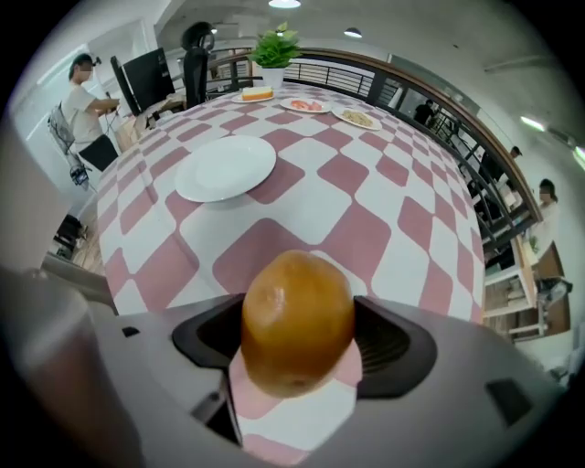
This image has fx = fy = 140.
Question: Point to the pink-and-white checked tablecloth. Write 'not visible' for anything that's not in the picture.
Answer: x=385, y=183

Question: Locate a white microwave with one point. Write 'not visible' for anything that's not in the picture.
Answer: not visible

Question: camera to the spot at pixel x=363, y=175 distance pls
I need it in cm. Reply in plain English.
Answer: The spot at pixel x=363, y=175 appears at a camera distance of 19.5 centimeters.

